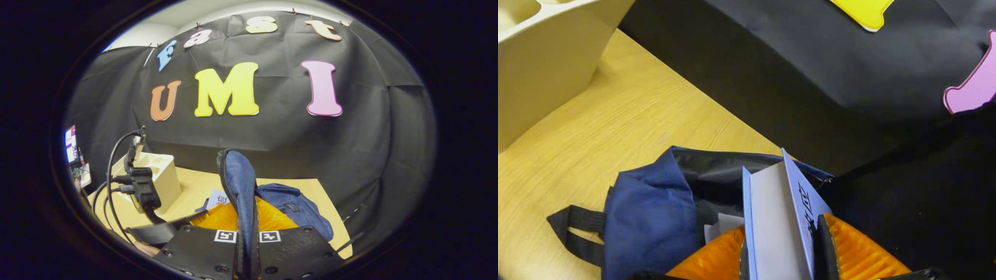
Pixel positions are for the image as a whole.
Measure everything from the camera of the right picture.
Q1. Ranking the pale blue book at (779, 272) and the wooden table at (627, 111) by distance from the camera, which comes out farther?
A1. The wooden table, by depth.

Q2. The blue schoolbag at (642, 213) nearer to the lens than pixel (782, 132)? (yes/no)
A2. Yes.

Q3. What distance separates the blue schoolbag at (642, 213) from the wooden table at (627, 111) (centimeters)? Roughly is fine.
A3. approx 19 cm

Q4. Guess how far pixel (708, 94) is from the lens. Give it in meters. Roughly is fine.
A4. Close to 0.50 m.

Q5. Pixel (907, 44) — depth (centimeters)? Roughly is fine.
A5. The depth is 36 cm.

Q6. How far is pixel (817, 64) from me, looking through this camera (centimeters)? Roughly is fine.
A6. I'd say 42 cm.

